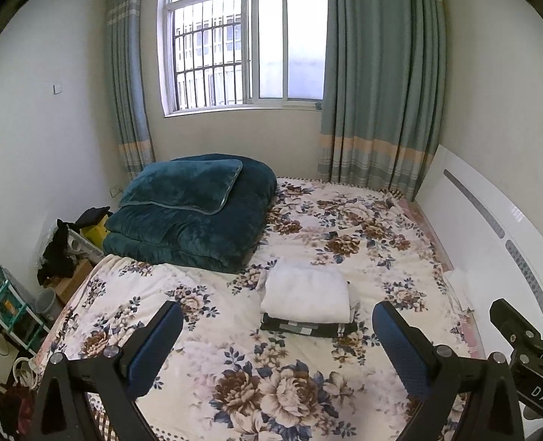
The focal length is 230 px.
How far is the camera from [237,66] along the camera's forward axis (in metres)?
1.56

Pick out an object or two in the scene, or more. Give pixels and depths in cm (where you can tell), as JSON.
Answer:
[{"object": "pillow", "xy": [195, 206], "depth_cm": 99.8}, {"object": "folded white garment", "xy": [307, 293], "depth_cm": 61.9}, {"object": "barred window", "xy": [246, 45]}, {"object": "shelf", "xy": [7, 303]}, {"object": "folded dark garment", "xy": [309, 329], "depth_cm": 64.0}, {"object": "floral bedspread", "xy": [268, 388], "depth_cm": 51.3}]

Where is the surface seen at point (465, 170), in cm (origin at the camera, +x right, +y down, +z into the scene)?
(107.0, -30.2, 91.4)

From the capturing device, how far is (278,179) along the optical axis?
5.064 feet

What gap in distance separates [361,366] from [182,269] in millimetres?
774

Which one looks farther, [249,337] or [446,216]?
[446,216]

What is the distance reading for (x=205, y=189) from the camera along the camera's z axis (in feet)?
3.44

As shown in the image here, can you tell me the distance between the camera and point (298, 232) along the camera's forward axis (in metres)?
1.08

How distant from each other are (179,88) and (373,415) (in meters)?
2.46

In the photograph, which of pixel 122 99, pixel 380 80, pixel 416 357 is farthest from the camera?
pixel 122 99

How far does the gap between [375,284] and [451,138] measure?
113.2 cm

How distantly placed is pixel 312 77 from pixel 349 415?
6.235ft

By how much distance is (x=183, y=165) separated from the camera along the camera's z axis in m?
1.19

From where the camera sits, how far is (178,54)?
1531mm

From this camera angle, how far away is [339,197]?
4.417 ft

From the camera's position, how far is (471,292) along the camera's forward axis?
0.68 metres

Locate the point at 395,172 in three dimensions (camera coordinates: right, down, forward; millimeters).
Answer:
(899, -361, 1471)

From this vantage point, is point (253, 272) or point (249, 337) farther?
point (253, 272)
